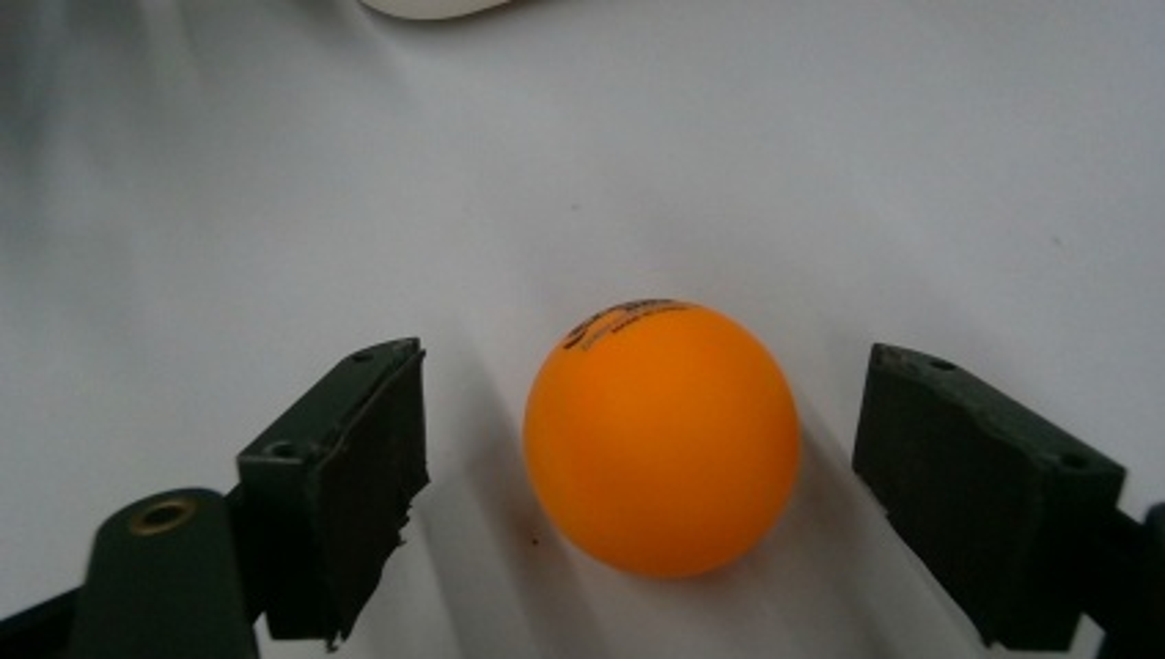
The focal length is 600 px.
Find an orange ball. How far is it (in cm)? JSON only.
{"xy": [660, 413], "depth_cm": 7.3}
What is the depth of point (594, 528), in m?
0.08
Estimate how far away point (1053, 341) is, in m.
0.12
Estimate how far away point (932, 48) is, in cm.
16.0
